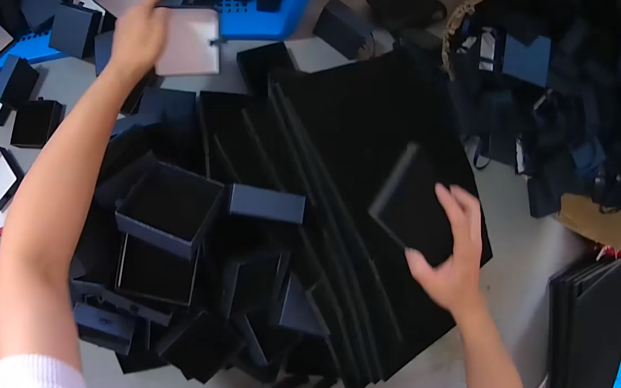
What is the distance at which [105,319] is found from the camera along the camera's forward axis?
352mm

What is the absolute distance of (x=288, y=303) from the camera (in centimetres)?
46.7

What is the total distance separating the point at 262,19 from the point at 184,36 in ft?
0.807

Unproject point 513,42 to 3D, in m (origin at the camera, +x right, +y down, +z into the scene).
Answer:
(0.389, -0.273, 0.504)

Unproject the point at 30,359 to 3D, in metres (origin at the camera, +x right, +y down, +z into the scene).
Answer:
(-0.180, 0.112, 0.148)

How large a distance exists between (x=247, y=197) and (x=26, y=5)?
22.05 inches

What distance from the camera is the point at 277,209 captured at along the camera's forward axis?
0.376 metres

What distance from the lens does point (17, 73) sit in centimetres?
41.4

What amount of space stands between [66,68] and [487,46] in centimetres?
80.9

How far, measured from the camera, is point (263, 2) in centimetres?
55.5

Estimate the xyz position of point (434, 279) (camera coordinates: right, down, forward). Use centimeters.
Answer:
(14.1, 9.3, 35.5)

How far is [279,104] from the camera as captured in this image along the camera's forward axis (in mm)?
462

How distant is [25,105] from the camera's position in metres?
0.435

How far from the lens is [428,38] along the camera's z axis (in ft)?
2.162

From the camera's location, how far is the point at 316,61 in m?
0.579
